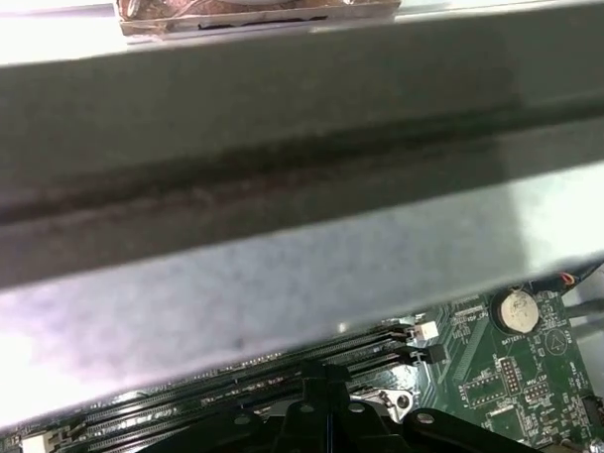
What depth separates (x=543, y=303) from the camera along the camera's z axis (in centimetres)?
19.5

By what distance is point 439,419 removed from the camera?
0.104 m

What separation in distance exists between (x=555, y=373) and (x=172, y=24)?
0.263 meters

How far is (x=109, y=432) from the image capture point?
0.480ft

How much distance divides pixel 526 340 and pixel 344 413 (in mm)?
129

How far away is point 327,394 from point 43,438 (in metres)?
0.099

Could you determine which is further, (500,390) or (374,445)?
(500,390)

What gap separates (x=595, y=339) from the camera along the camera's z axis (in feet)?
0.698

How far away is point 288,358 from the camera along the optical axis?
16.6 cm

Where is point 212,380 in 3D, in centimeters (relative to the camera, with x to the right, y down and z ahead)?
(-3.6, 6.3, 15.8)

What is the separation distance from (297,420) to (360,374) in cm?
7.8

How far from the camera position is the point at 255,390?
6.38 inches

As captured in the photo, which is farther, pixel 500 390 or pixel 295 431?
pixel 500 390

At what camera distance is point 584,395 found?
189 mm

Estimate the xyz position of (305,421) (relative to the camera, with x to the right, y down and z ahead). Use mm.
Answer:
(1, 50, 98)

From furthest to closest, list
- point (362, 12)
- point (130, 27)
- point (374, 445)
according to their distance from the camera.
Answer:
point (362, 12)
point (130, 27)
point (374, 445)

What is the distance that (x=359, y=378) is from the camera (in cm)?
17.0

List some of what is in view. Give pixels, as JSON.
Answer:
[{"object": "case wall", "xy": [282, 186]}]
